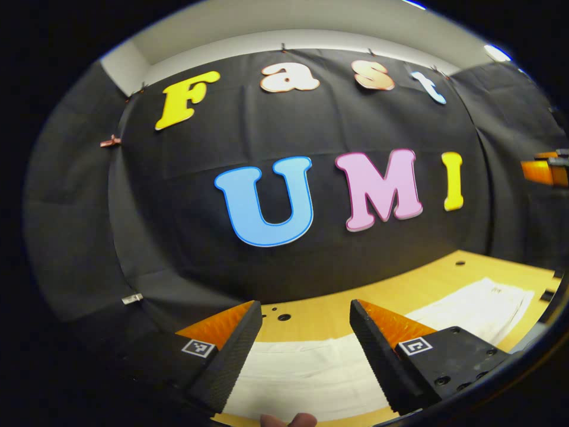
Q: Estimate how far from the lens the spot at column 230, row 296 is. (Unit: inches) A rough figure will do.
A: 30 in or so.
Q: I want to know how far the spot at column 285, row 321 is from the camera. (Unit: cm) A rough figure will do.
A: 64 cm.
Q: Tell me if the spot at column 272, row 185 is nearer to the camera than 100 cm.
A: Yes.
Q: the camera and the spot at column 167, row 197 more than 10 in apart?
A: Yes.
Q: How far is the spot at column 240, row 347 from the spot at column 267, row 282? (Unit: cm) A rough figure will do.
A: It's about 68 cm.
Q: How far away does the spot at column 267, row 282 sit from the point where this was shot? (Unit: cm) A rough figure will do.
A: The camera is 72 cm from the spot at column 267, row 282.
